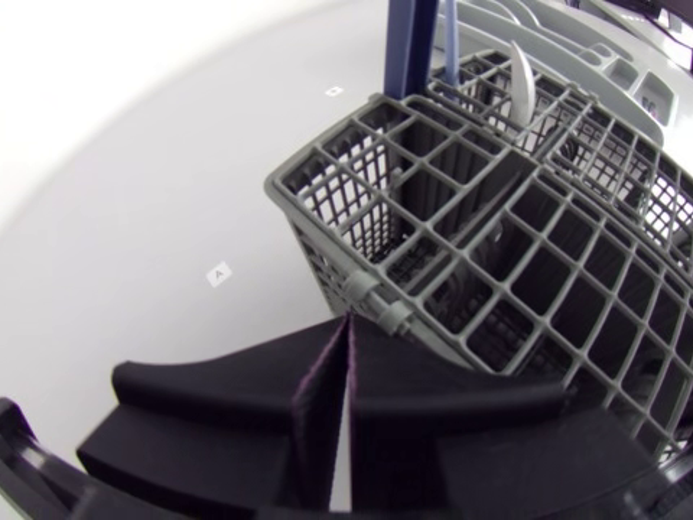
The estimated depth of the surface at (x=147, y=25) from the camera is 323 millimeters.
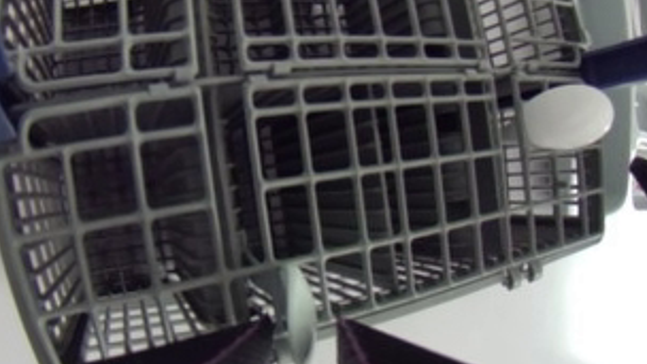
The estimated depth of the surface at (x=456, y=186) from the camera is 162 millimeters.
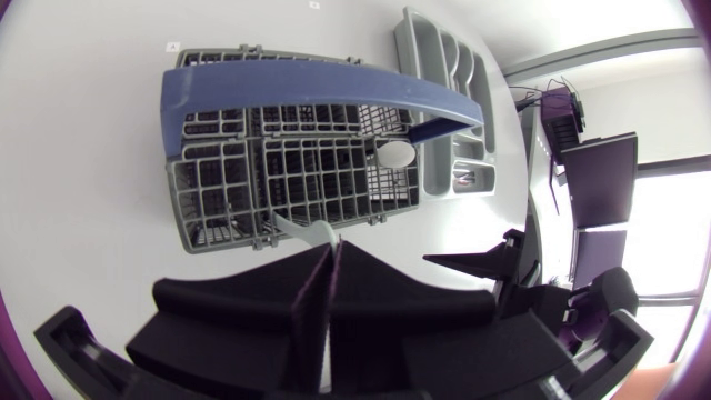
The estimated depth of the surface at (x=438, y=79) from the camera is 424 millimeters.
